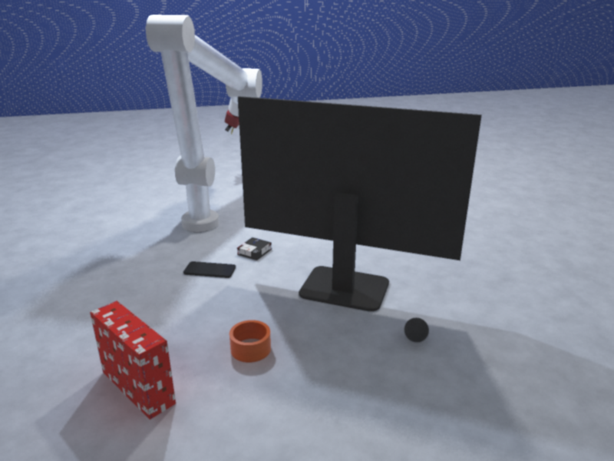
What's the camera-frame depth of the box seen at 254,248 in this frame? 1.58 m
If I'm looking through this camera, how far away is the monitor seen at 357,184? 1.29 m
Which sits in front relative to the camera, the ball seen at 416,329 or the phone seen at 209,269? the ball
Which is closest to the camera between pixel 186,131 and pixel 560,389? pixel 560,389
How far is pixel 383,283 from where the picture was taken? 1.44 m
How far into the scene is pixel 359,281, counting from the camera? 1.45 m
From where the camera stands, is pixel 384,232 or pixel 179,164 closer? pixel 384,232
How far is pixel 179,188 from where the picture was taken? 2.09 m
